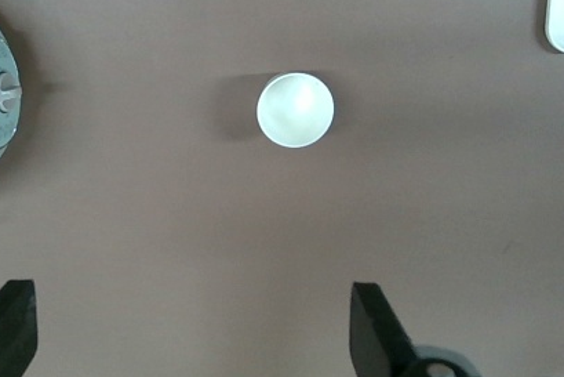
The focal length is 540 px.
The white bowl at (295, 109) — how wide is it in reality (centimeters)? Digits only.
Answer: 7.7
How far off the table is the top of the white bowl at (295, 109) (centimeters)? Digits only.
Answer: 7.8
